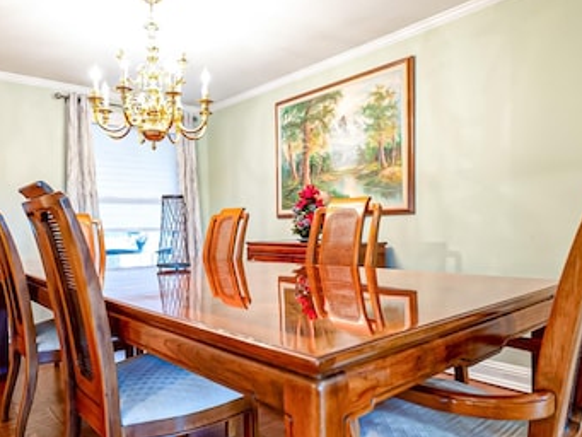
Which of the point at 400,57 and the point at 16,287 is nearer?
the point at 16,287

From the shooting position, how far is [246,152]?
4545mm

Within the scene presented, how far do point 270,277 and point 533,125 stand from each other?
1.84 meters

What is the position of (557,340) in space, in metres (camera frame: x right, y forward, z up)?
(0.45, 0.83, -0.21)

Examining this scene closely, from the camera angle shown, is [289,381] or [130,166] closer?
[289,381]

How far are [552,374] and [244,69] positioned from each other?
3513mm

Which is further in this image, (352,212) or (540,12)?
(540,12)

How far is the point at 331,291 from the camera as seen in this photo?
141 cm

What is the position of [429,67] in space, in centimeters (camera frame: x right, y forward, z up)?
(88, 317, 98)

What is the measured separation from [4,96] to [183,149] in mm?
1694

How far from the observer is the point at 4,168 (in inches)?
141

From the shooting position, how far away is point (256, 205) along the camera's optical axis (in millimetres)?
4444

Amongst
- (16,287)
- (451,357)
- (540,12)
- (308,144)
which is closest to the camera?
(451,357)

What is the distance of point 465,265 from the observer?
298 centimetres

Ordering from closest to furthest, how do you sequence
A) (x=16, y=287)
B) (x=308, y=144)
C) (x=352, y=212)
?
1. (x=16, y=287)
2. (x=352, y=212)
3. (x=308, y=144)

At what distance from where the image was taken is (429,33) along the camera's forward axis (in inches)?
125

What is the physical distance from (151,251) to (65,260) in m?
3.46

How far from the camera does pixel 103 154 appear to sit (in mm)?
4253

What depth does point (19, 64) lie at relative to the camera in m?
3.42

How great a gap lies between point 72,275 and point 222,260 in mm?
1528

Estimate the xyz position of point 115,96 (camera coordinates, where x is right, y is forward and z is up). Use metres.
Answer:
(-1.68, 4.18, 1.14)

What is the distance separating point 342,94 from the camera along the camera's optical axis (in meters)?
3.66

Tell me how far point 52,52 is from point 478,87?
293 cm
